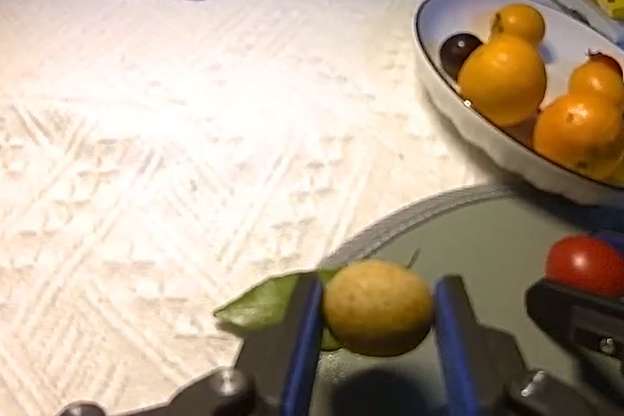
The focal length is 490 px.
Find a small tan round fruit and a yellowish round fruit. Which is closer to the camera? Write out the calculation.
Small tan round fruit: pixel (377, 307), depth ≈ 10.8 cm
Yellowish round fruit: pixel (501, 79), depth ≈ 20.9 cm
Compare the depths: 10.8 < 20.9
Answer: small tan round fruit
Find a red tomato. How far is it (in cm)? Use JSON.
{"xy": [586, 264], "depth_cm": 16.1}
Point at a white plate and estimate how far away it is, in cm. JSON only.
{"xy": [448, 14], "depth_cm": 27.7}
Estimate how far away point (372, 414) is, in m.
0.130
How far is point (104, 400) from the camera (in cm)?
11.0
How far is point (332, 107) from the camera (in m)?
0.224
